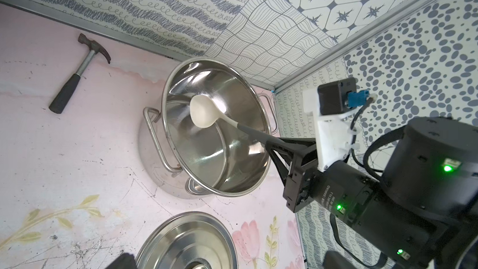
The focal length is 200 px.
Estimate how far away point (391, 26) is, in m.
0.58
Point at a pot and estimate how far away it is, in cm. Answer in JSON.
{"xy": [206, 161], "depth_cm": 53.4}
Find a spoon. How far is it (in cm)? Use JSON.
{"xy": [204, 111], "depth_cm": 47.6}
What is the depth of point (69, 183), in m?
0.35
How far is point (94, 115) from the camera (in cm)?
39.4
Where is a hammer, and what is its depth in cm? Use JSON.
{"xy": [60, 101], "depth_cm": 35.5}
